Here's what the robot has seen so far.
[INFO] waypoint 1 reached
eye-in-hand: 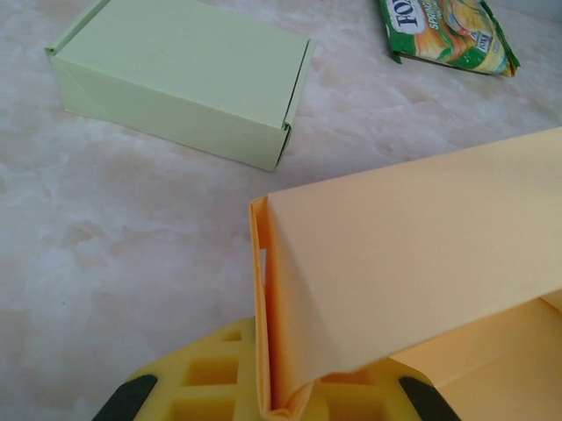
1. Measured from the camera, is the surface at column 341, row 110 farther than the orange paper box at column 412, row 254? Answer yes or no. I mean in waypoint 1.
Yes
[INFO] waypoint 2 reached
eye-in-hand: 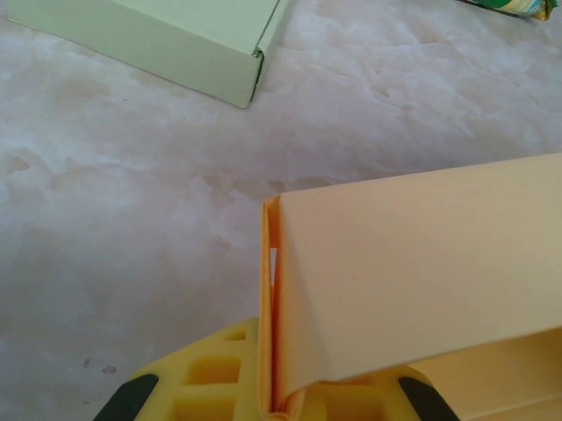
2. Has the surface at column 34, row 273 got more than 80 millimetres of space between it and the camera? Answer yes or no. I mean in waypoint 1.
Yes
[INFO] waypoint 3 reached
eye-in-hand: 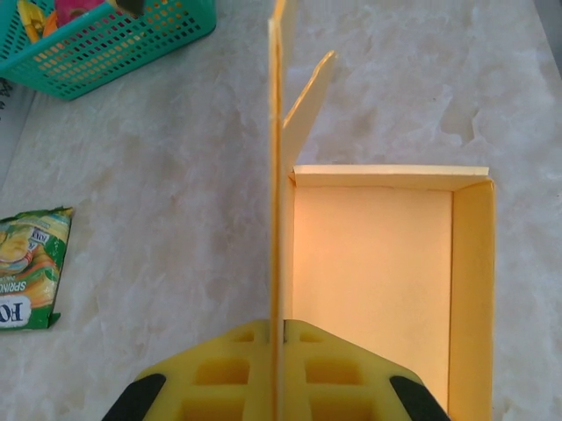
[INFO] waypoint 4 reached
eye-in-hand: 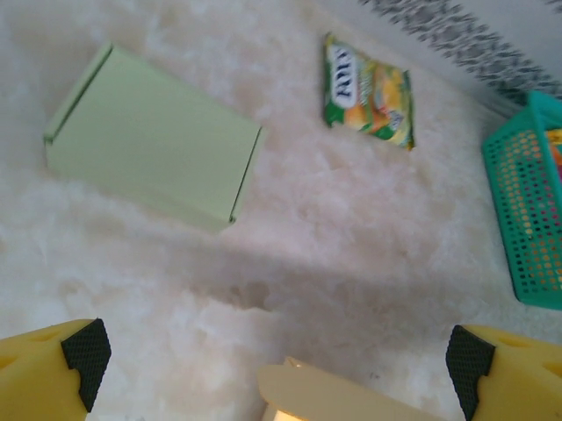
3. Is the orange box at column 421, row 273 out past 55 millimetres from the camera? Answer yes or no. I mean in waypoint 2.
Yes
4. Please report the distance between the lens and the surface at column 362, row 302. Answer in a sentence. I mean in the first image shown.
That's 65 millimetres.
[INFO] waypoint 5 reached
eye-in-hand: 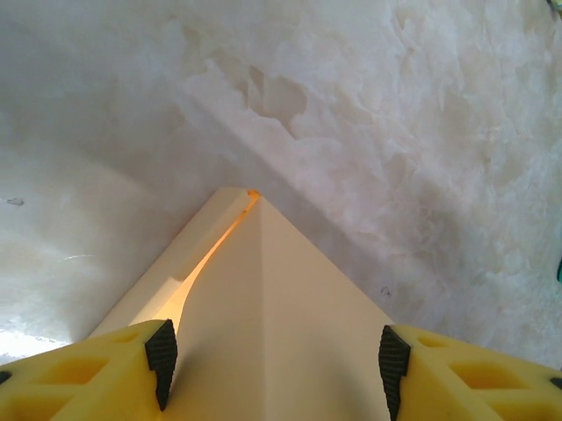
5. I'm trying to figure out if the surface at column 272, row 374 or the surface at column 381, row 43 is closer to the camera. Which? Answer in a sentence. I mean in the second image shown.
The surface at column 272, row 374 sits closer.
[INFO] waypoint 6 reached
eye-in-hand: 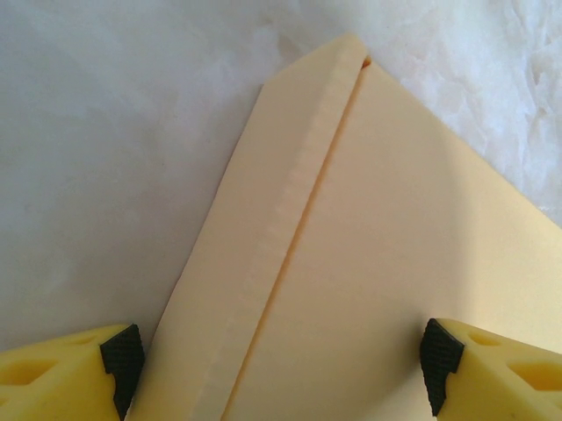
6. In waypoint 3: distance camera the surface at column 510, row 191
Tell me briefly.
Roughly 247 millimetres from the viewpoint.
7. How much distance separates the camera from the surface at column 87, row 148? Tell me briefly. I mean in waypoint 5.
Maybe 143 millimetres.
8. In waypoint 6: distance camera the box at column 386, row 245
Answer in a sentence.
I'd estimate 82 millimetres.
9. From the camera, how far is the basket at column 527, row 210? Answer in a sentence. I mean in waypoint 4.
Its depth is about 515 millimetres.
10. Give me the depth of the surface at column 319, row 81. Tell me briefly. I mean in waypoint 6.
About 73 millimetres.
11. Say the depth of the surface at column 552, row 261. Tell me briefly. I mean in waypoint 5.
414 millimetres.
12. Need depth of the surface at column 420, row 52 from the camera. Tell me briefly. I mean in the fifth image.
Maybe 237 millimetres.
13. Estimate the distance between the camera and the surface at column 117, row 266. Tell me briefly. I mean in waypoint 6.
Somewhere near 86 millimetres.
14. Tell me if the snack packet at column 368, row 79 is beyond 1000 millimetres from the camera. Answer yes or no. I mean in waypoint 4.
No
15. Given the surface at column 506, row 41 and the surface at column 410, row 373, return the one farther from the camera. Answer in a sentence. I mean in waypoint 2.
The surface at column 506, row 41 sits farther back.
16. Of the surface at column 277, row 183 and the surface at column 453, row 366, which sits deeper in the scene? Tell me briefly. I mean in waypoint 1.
The surface at column 277, row 183, by depth.
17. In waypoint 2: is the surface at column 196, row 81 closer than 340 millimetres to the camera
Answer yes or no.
Yes
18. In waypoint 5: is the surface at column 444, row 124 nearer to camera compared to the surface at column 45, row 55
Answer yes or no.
No
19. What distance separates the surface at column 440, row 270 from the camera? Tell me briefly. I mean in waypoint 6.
Depth: 92 millimetres.
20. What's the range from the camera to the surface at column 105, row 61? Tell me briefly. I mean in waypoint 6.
80 millimetres, roughly.
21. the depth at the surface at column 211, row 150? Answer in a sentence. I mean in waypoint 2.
I'd say 197 millimetres.
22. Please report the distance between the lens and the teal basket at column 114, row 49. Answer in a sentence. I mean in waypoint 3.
The camera is 449 millimetres from the teal basket at column 114, row 49.
